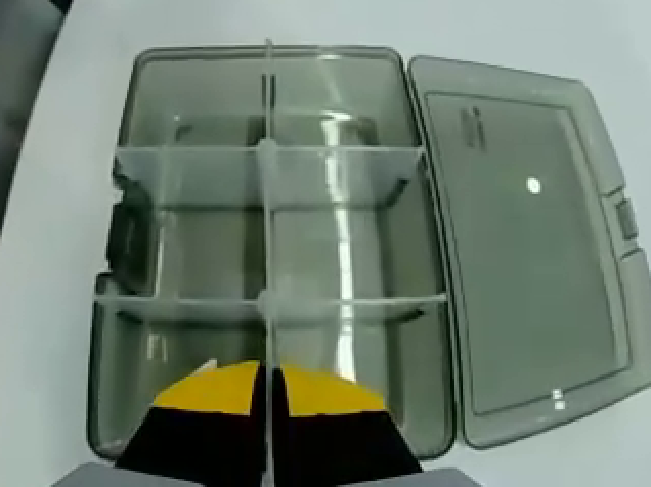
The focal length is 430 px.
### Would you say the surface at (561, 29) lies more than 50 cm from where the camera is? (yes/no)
No.

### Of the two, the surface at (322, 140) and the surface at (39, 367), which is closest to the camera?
surface at (39, 367)

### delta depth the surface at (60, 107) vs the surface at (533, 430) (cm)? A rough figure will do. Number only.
6

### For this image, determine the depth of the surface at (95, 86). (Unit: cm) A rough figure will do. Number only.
20

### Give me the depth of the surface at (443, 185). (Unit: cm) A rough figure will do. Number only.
17

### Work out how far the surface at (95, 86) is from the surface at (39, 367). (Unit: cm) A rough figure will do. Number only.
15

